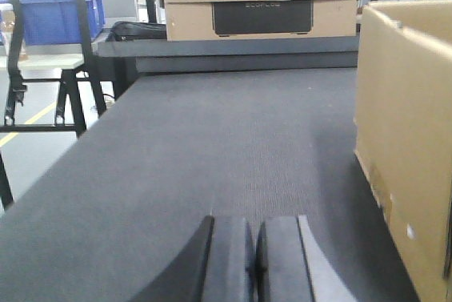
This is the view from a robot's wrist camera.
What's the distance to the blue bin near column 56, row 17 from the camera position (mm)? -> approx. 1438 mm
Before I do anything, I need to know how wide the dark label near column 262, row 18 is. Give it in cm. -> approx. 7.5 cm
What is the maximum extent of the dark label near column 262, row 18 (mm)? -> approx. 242 mm
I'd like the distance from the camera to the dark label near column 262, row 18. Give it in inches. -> approx. 38.2 in
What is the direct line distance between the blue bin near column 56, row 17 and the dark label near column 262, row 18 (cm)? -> approx. 87.4 cm
